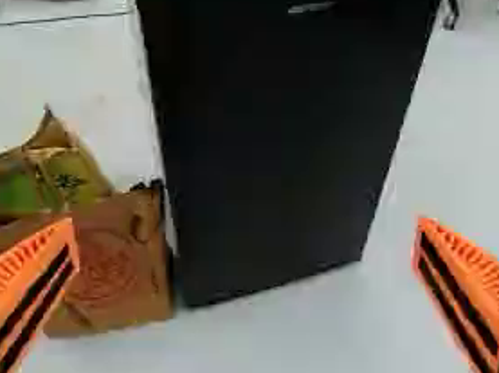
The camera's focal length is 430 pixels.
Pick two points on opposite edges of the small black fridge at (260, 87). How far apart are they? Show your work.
True size ≈ 43.7 cm
Endpoints: (154, 105), (421, 61)
Apparent size = sqrt((421 - 154)^2 + (105 - 61)^2) = 271 px
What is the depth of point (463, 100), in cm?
161.6
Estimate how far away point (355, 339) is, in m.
0.96
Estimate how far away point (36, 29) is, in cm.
206.7
